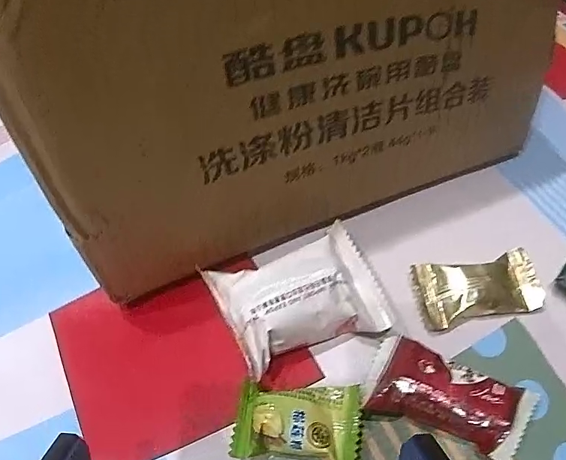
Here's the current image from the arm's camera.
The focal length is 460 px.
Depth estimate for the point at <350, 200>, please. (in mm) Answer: 204
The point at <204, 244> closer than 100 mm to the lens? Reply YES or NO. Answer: NO
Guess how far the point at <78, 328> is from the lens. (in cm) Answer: 19
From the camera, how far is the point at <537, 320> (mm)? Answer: 176
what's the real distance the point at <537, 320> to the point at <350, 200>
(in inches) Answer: 4
